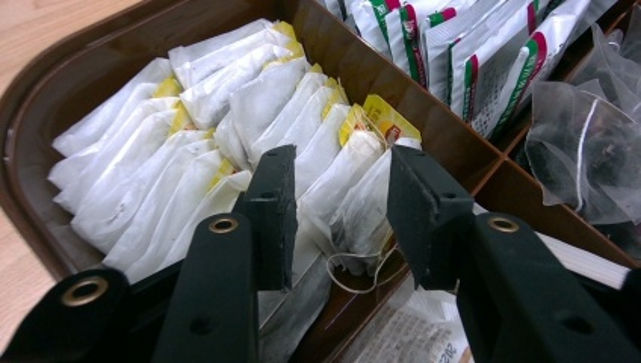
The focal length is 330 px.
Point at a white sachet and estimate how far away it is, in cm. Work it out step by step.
Location: (88, 130)
Opposite edges: (61, 153), (169, 67)
Size in the image = √((169 - 61)² + (153 - 67)²) = 138 px
True size ≈ 5.1 cm
Depth = focal length · true size / size in the image = 330 · 5.1 / 138 = 12.2 cm
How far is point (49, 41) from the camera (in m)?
0.179
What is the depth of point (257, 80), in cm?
13.0
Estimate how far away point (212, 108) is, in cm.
13.2
